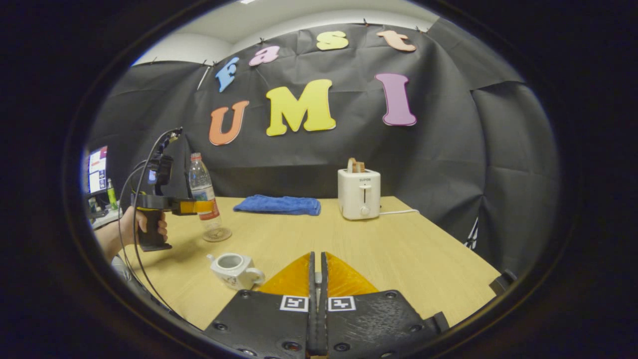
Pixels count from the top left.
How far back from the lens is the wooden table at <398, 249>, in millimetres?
297 mm.
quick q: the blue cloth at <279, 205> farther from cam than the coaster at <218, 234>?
Yep.
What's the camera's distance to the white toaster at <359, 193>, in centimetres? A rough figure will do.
48 cm.
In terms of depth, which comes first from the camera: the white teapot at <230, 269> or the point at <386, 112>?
The white teapot at <230, 269>.
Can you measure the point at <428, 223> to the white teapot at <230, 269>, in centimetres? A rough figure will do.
52 cm.
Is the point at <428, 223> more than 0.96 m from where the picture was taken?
Nope.
